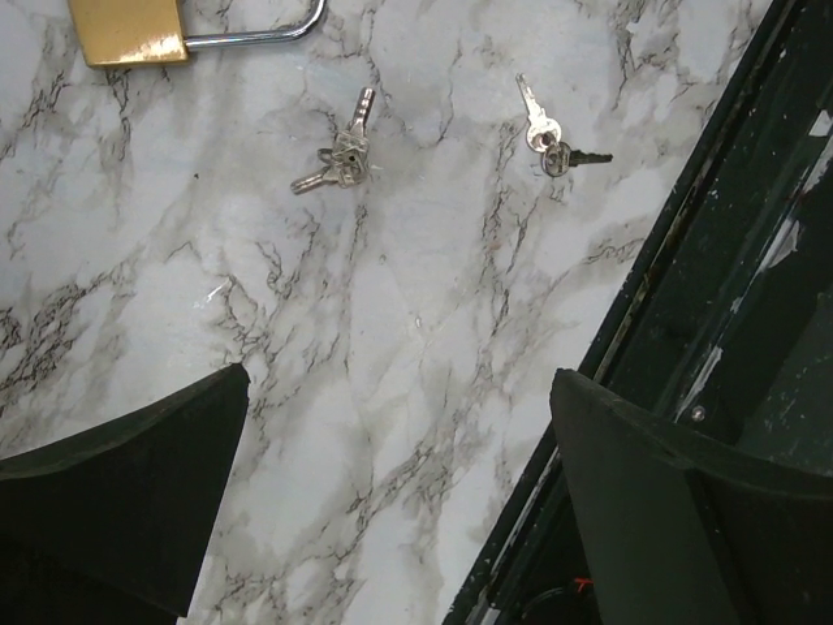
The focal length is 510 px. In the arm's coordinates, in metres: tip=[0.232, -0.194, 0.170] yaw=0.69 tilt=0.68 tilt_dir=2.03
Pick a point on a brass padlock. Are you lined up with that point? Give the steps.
Brass padlock: at (120, 31)
Where the gripper would land, going straight down: (362, 294)
Error right in the image ≈ -0.108 m
Error up in the image ≈ 0.129 m
Image right, in the arm's axes = (cos(yaw), sin(yaw)) = (cos(0.69), sin(0.69)) = (0.771, 0.637)
Image up, in the arm's axes = (-sin(yaw), cos(yaw)) = (-0.637, 0.771)
Move = error right × image right + error up × image up = -0.108 × (0.771, 0.637) + 0.129 × (-0.637, 0.771) = (-0.165, 0.031) m
Goal = tip + move = (0.232, -0.194) + (-0.165, 0.031) = (0.067, -0.163) m
Length of the move = √((-0.165)² + 0.031²) = 0.168 m
Lined up (within 0.02 m)? 0.168 ≥ 0.02, so no
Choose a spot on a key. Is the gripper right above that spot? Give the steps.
Key: at (544, 130)
Where the gripper would land, going straight down: (362, 294)
Error right in the image ≈ 0.107 m
Error up in the image ≈ 0.092 m
Image right, in the arm's axes = (cos(yaw), sin(yaw)) = (cos(0.69), sin(0.69)) = (0.771, 0.637)
Image up, in the arm's axes = (-sin(yaw), cos(yaw)) = (-0.637, 0.771)
Move = error right × image right + error up × image up = 0.107 × (0.771, 0.637) + 0.092 × (-0.637, 0.771) = (0.024, 0.139) m
Goal = tip + move = (0.232, -0.194) + (0.024, 0.139) = (0.256, -0.055) m
Length of the move = √(0.024² + 0.139²) = 0.141 m
Lined up (within 0.02 m)? 0.141 ≥ 0.02, so no
